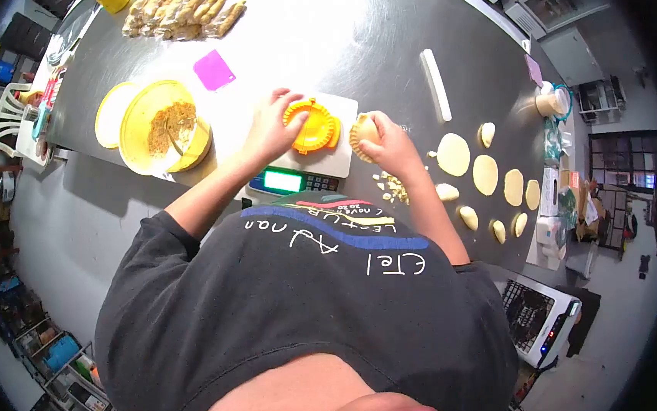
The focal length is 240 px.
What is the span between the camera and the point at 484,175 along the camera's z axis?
0.611 metres

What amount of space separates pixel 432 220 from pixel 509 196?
58.3 centimetres

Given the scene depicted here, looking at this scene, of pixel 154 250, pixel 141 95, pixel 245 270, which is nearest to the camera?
pixel 245 270

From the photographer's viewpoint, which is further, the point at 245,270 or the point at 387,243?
the point at 387,243

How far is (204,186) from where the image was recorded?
0.296 m

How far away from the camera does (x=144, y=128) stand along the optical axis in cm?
39.2

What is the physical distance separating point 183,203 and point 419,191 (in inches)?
13.52

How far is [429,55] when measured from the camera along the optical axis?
1.776ft

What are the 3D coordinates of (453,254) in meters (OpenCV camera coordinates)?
(0.203, 0.079, 0.337)

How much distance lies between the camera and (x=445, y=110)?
56.7cm

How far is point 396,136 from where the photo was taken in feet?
1.069

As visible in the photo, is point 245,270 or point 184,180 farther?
point 184,180

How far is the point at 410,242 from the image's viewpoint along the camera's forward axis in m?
0.223

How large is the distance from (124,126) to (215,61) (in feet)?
0.886

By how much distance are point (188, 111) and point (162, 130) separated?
0.078m

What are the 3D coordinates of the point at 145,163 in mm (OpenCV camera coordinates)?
(-381, -89, 376)

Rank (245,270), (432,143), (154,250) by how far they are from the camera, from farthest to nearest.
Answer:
(432,143) → (154,250) → (245,270)

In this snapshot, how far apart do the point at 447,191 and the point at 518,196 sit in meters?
0.385

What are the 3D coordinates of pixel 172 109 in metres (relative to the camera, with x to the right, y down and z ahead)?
(-0.358, -0.224, 0.426)

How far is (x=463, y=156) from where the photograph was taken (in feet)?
1.937

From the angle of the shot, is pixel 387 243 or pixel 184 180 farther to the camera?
pixel 184 180

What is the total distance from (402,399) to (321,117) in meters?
0.450

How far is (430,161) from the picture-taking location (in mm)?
584
